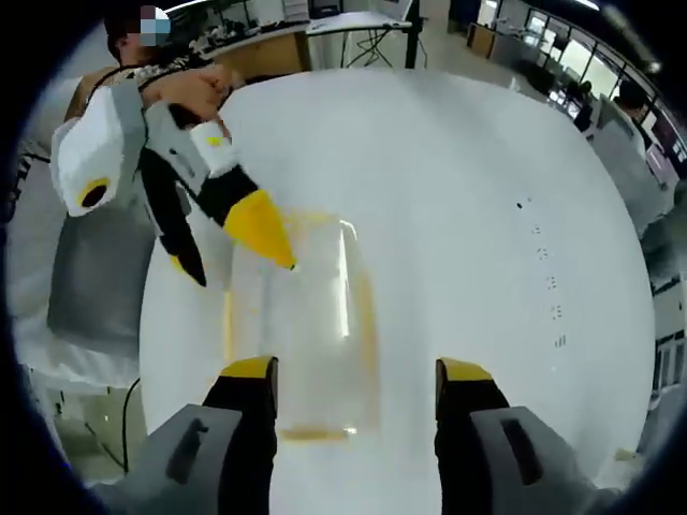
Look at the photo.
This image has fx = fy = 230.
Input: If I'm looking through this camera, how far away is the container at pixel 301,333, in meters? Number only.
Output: 0.223
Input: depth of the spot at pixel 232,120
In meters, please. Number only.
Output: 0.385
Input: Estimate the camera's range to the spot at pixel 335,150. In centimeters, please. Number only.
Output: 31.6
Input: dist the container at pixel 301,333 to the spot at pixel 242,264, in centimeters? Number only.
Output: 11.1
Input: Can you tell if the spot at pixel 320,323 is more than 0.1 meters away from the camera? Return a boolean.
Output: True
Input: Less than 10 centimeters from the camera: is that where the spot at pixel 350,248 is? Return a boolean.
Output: False
